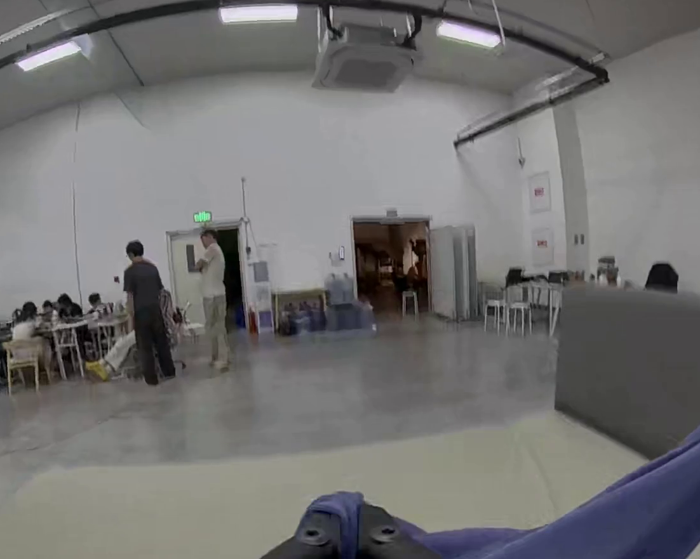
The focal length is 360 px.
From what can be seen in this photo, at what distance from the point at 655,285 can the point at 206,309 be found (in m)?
6.57

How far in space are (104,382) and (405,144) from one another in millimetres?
6784

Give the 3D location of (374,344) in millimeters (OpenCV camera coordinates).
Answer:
(346, 913, 5011)

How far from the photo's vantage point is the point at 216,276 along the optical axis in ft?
13.19

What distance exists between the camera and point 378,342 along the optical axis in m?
5.19

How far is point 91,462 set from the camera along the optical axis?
178.1cm

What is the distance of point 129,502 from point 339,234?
6.41 meters

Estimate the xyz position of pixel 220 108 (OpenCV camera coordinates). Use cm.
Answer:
(-246.9, -345.2, 643.1)

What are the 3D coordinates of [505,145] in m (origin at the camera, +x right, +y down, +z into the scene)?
(3.566, -3.257, 7.742)

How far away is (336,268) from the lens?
22.796 feet

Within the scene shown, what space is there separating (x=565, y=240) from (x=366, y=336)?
4.61 metres

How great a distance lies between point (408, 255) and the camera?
7.84 meters

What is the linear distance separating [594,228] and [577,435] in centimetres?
730.2

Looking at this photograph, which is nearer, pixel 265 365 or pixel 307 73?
pixel 265 365

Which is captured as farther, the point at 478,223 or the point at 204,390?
the point at 478,223

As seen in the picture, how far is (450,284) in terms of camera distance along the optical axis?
6.59 metres

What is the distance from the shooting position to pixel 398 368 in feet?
12.48

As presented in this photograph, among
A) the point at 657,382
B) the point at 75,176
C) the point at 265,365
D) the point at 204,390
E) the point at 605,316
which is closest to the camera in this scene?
the point at 657,382

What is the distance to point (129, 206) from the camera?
607.1cm

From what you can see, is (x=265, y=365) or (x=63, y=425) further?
(x=265, y=365)

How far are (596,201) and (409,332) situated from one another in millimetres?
5053

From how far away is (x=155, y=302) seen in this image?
3591 mm

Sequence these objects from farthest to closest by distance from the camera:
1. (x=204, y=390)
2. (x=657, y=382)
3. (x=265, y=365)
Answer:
1. (x=265, y=365)
2. (x=204, y=390)
3. (x=657, y=382)
